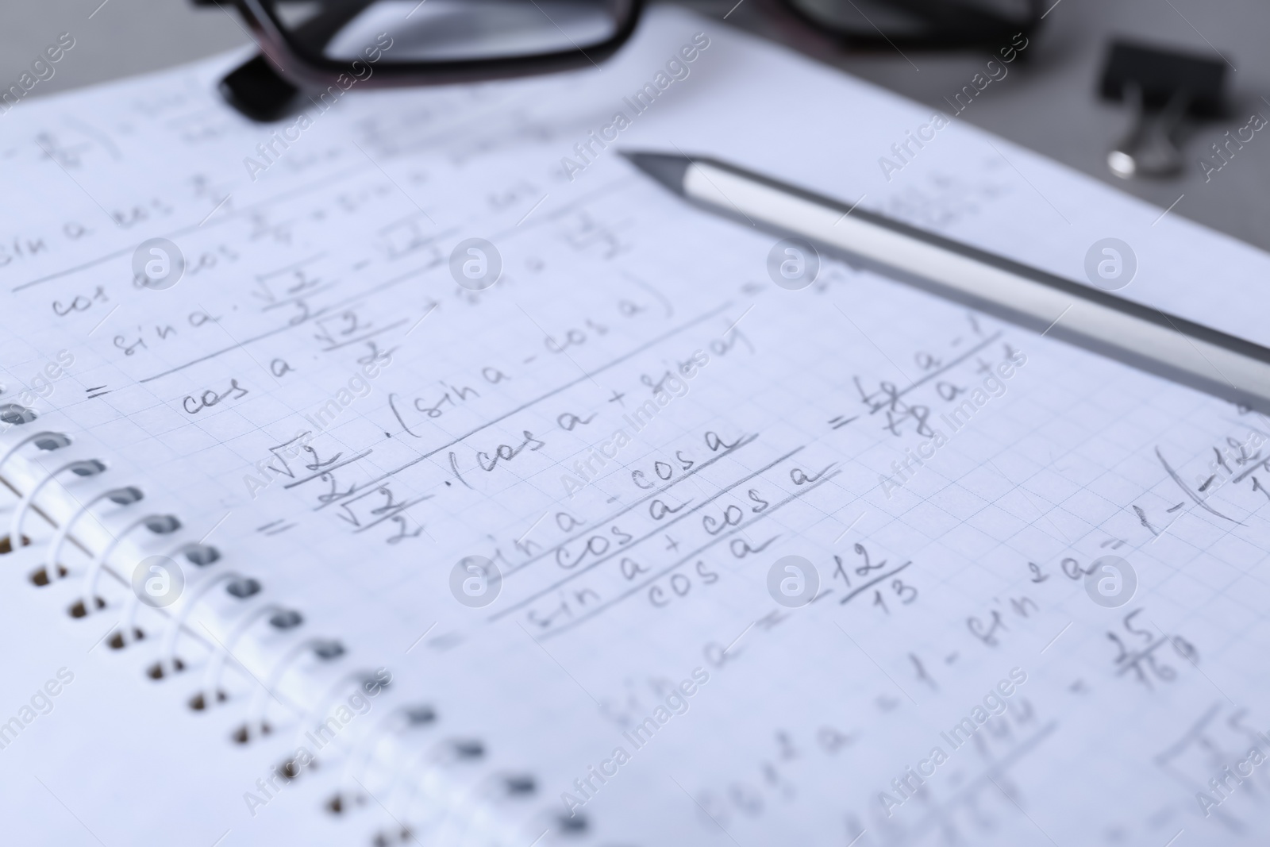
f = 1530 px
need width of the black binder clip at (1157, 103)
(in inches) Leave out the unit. 0.7
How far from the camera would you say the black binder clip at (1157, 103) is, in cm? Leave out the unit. 23.6
